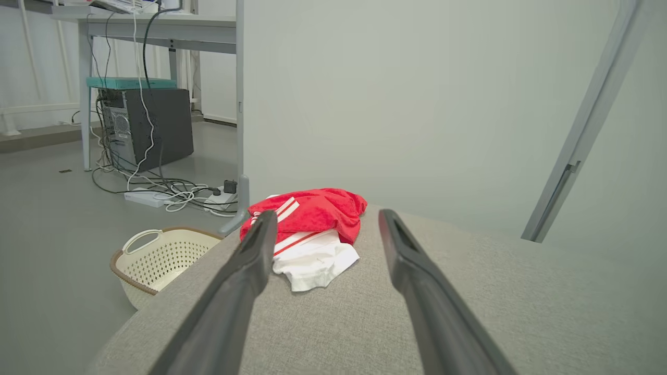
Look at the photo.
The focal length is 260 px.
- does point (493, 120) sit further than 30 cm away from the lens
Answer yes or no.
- Yes.
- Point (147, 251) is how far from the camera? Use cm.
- 71.7 cm.
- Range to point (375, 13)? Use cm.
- 68.6 cm.
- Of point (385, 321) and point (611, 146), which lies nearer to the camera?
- Point (385, 321).
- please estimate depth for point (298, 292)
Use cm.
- 30.0 cm.
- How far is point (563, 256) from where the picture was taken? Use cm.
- 44.1 cm.
